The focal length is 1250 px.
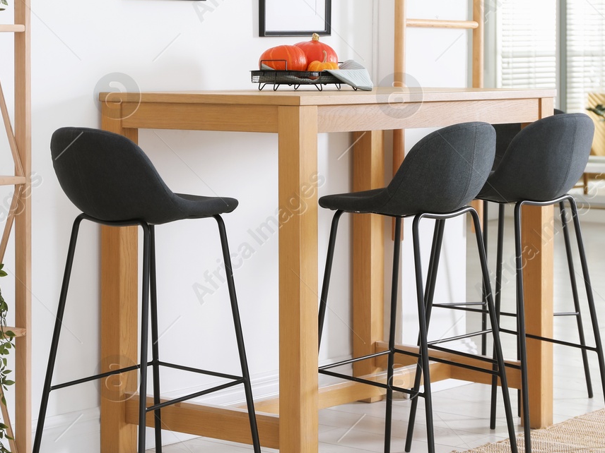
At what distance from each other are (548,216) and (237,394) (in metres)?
1.19

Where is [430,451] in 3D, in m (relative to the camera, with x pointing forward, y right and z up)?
(3.21, 0.33, -0.58)

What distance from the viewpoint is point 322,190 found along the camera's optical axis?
4.47 meters

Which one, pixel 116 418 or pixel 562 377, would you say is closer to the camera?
pixel 116 418

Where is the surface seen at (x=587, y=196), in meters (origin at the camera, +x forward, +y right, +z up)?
(10.04, 2.27, 0.24)

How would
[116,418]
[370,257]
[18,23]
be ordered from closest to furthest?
[18,23] → [116,418] → [370,257]

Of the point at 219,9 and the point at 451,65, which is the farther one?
the point at 451,65

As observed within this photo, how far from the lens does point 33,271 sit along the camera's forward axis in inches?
141

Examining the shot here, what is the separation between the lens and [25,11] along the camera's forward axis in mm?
3100

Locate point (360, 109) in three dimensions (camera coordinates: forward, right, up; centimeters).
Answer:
(349, 16, 33)

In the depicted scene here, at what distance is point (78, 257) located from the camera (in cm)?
368

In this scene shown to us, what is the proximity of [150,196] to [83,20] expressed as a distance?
2.59 ft

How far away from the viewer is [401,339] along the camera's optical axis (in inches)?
186

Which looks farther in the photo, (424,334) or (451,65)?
(451,65)

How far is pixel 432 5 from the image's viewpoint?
476 cm

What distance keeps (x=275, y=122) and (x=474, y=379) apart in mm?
1421

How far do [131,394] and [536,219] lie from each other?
4.63ft

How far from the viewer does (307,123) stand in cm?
325

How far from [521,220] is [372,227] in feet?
2.24

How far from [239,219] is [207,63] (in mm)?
531

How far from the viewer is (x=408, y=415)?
434 centimetres

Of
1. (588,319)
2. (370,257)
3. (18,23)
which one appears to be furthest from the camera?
(588,319)

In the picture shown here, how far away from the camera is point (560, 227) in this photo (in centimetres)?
868
